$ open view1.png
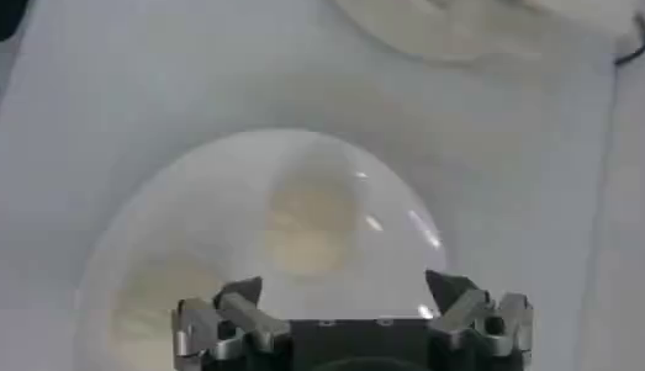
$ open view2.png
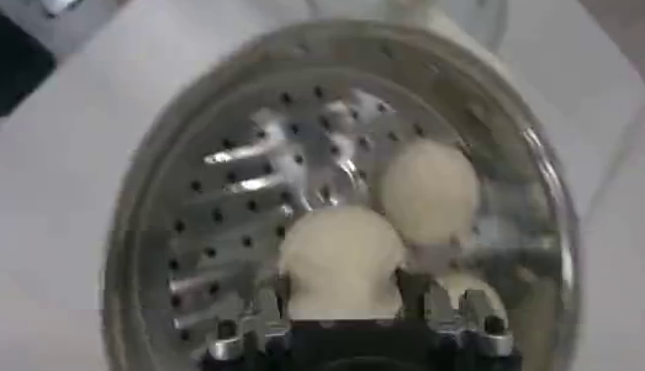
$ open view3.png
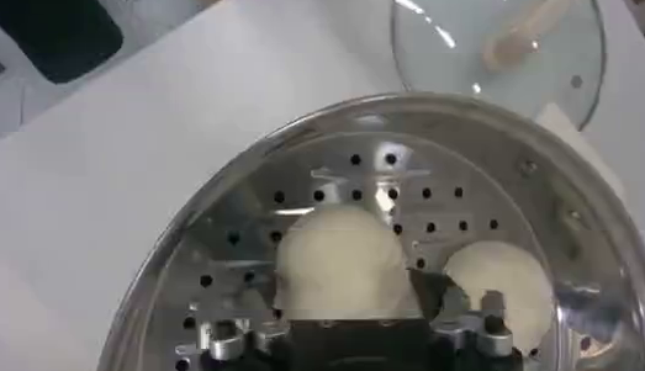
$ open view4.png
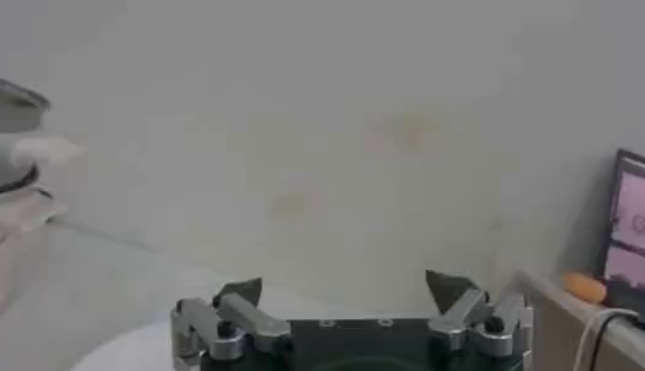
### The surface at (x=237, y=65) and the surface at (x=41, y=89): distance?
307 millimetres

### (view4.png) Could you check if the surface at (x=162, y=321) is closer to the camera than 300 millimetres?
Nope

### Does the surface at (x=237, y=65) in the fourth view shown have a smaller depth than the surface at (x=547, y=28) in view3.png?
Nope

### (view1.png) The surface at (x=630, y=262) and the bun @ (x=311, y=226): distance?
343 millimetres

